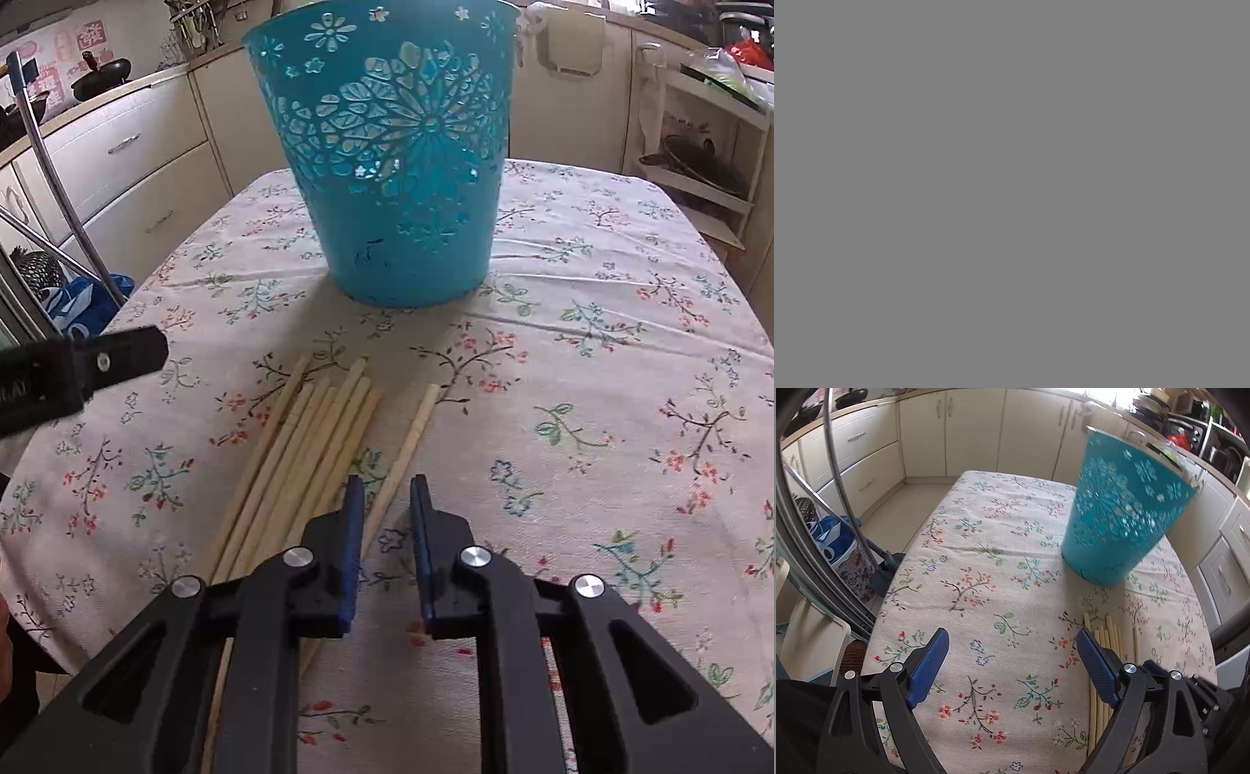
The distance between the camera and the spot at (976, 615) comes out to 16.4 cm.
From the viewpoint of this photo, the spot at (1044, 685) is 13.3 cm away.
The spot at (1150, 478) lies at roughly 9.0 cm from the camera.
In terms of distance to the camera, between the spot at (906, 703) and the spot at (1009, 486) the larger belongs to the spot at (1009, 486).
